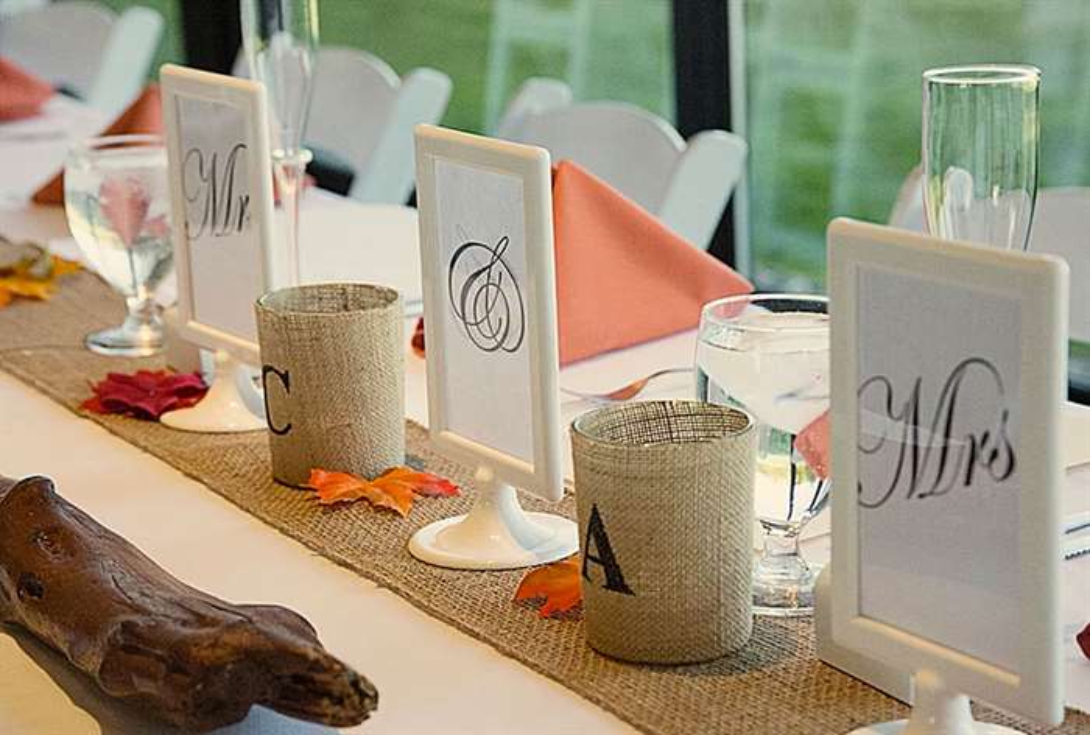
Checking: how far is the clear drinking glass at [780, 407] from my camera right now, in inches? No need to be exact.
52

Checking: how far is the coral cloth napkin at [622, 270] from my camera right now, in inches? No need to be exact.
71

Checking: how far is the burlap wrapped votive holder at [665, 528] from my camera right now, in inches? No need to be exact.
50

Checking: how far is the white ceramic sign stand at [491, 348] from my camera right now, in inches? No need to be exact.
55

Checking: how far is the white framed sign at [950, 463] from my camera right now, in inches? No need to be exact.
45

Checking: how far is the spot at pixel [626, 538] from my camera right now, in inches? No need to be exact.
50

